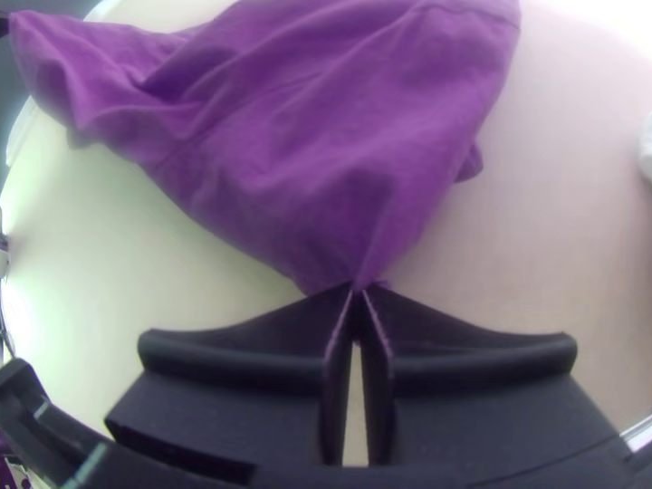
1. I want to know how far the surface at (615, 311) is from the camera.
112 mm
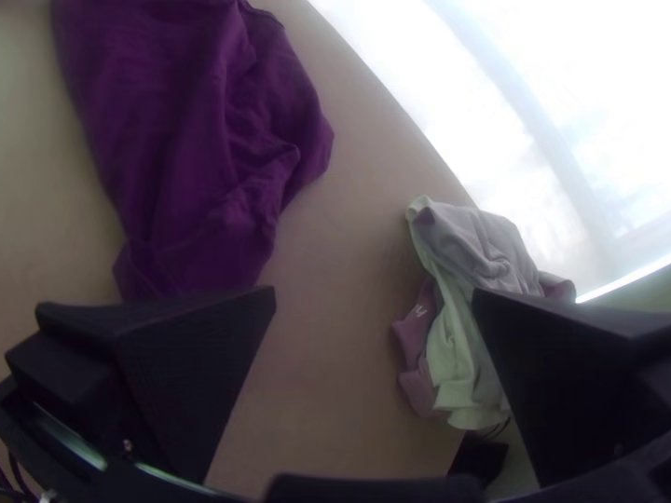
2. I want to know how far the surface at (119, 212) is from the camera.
219 mm
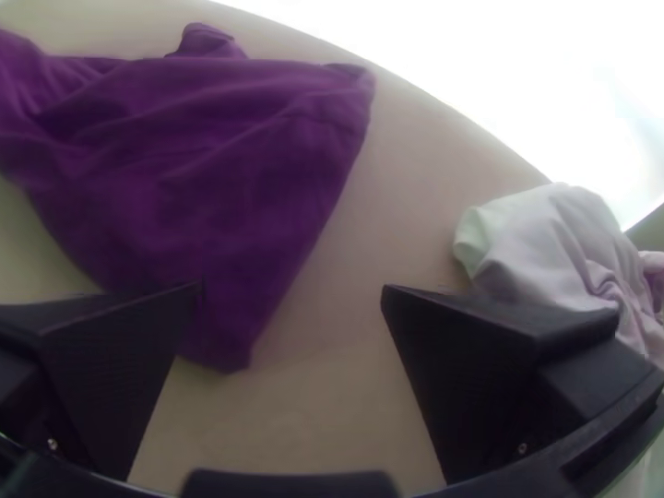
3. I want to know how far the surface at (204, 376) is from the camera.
166 mm
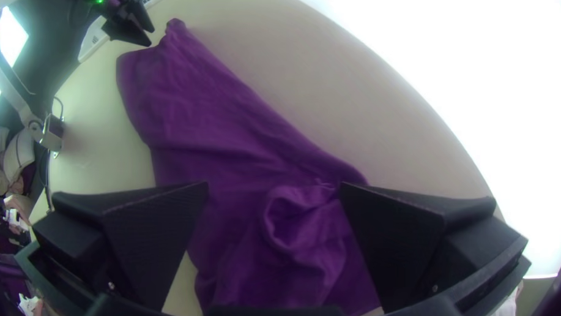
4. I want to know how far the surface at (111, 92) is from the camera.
321 mm
